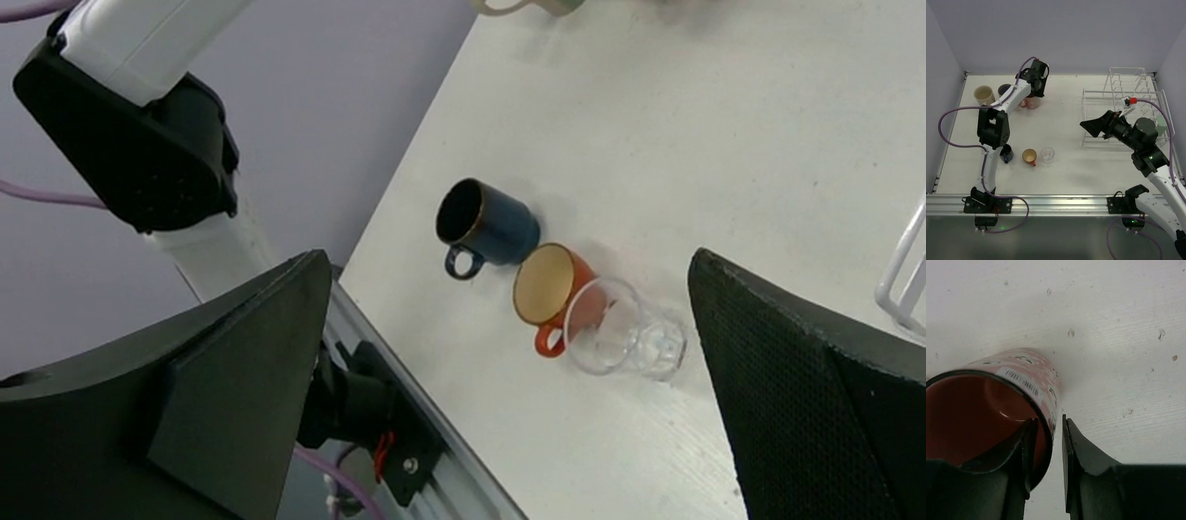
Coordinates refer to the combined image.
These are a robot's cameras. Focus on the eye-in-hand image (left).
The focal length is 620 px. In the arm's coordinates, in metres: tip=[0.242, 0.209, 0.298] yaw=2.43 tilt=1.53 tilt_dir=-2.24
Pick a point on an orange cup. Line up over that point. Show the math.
Orange cup: at (548, 290)
Where the gripper would land: (905, 437)
Error right in the picture ≈ -0.190 m
Error up in the picture ≈ 0.127 m
Picture right, in the arm's axes = (cos(yaw), sin(yaw)) = (cos(2.43), sin(2.43)) = (-0.757, 0.653)
Picture up, in the arm's axes = (-sin(yaw), cos(yaw)) = (-0.653, -0.757)
Move = error right · picture right + error up · picture up = -0.190 · (-0.757, 0.653) + 0.127 · (-0.653, -0.757) = (0.061, -0.220) m
Target = tip + move = (0.242, 0.209) + (0.061, -0.220) = (0.303, -0.011) m
Distance to move = √(0.061² + (-0.220)²) = 0.228 m
Lined up already (within 0.02 m)? 0.228 ≥ 0.02, so no
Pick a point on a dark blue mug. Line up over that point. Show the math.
Dark blue mug: at (488, 224)
Where the gripper would land: (905, 437)
Error right in the picture ≈ -0.241 m
Error up in the picture ≈ 0.199 m
Picture right, in the arm's axes = (cos(yaw), sin(yaw)) = (cos(2.43), sin(2.43)) = (-0.757, 0.653)
Picture up, in the arm's axes = (-sin(yaw), cos(yaw)) = (-0.653, -0.757)
Move = error right · picture right + error up · picture up = -0.241 · (-0.757, 0.653) + 0.199 · (-0.653, -0.757) = (0.052, -0.308) m
Target = tip + move = (0.242, 0.209) + (0.052, -0.308) = (0.294, -0.099) m
Distance to move = √(0.052² + (-0.308)²) = 0.312 m
Lined up already (within 0.02 m)? 0.312 ≥ 0.02, so no
